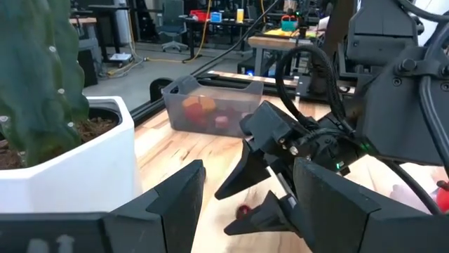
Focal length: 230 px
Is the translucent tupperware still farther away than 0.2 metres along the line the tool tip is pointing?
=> Yep
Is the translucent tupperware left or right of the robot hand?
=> left
